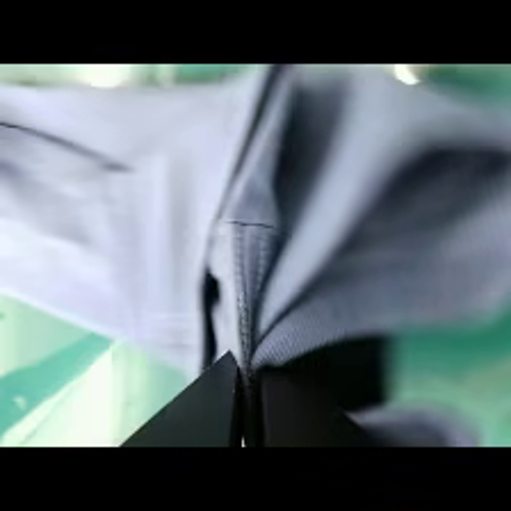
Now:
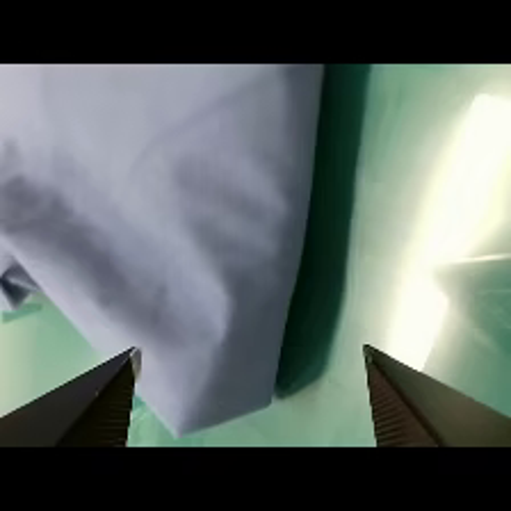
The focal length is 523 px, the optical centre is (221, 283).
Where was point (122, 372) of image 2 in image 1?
on the gripper
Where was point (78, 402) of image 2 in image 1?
on the gripper
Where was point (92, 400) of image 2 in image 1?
on the gripper
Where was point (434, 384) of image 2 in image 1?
on the gripper
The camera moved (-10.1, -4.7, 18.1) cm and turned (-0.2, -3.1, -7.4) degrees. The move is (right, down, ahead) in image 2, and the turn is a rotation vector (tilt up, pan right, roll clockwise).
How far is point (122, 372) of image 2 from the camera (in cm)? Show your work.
Same point in image 1: it moves with the camera, so can't triangulate
Depth by eye ≈ 15.0 cm
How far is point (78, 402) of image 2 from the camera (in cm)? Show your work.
Same point in image 1: it moves with the camera, so can't triangulate
Depth by eye ≈ 12.5 cm
